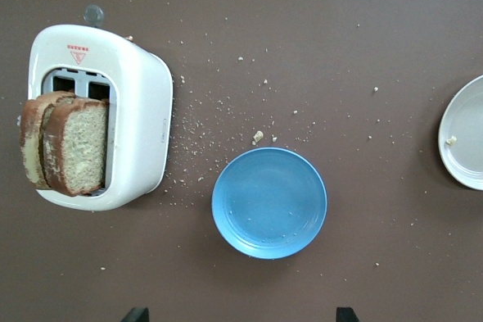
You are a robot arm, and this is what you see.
> Pushing it toward the image centre, which direction does the white toaster go: right or left?
right
> Judged from the camera's view, is the sentence 'the white toaster is not on the gripper's left' true or false?
false
